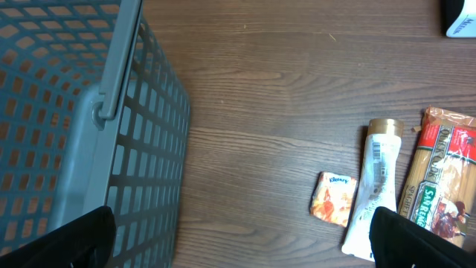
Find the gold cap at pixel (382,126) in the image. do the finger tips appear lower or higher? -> lower
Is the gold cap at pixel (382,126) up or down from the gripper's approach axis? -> down
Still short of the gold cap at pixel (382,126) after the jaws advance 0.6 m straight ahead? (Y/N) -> N
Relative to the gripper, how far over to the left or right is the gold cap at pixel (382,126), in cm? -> 22 cm right
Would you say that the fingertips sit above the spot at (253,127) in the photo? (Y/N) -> N
